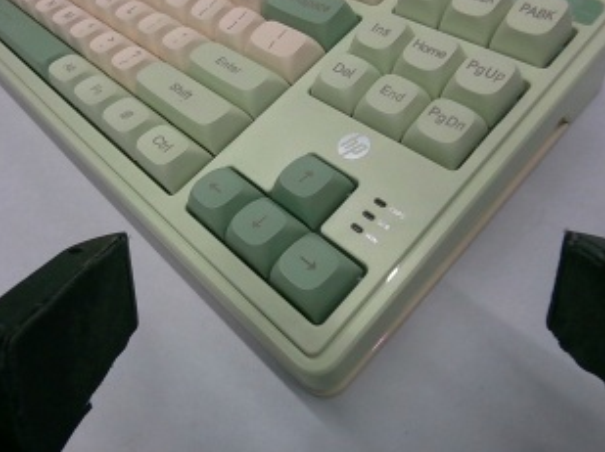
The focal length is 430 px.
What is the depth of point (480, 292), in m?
0.125
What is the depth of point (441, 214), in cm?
11.3
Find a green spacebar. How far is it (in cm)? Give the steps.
Location: (28, 40)
Edge pixels: (0, 37), (22, 12)
Span in pixels = √((22 - 0)² + (37 - 12)²) = 33 px
Real span ≈ 1.6 cm
Depth = focal length · real span / span in pixels = 430 · 1.6 / 33 = 20.8 cm
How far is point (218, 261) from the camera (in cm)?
11.9
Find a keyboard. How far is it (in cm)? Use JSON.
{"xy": [312, 124], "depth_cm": 13.8}
